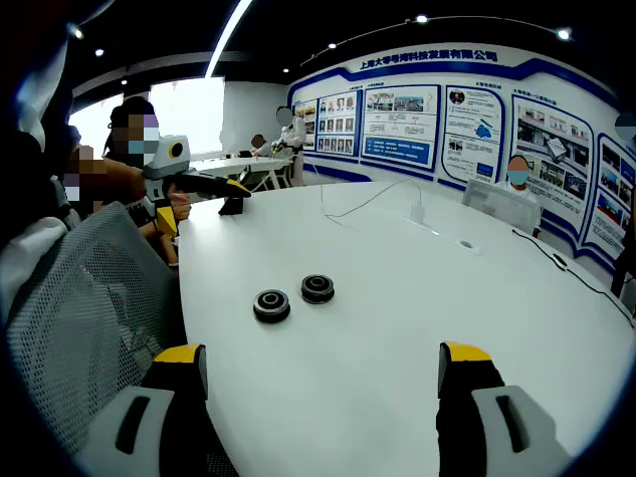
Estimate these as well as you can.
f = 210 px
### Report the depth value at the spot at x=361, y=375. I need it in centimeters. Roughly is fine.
~17cm

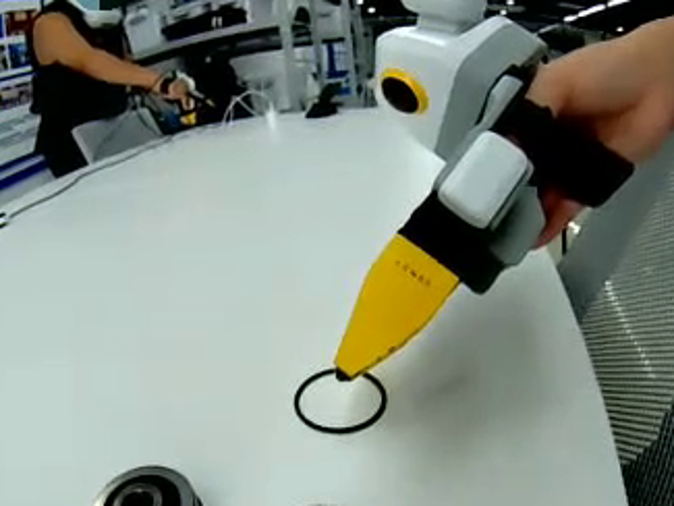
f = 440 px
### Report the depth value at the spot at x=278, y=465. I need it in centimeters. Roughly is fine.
~16cm

